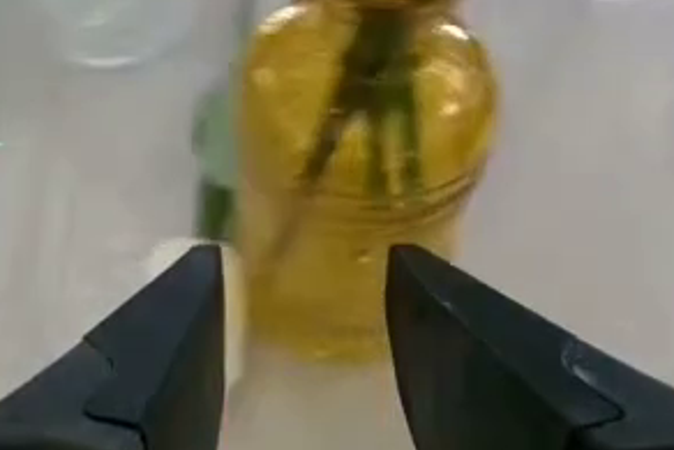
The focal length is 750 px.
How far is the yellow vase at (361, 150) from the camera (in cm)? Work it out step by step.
Actual span ≈ 5.8 cm
Edge pixels: (241, 146), (486, 155)
Span in the image = √((486 − 241)² + (155 − 146)²) = 245 px
Distance from the camera = focal length × actual span ÷ span in the image = 750 × 5.8 ÷ 245 = 17.8 cm
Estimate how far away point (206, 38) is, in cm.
32.8
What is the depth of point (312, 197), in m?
0.18
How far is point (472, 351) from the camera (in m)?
0.07
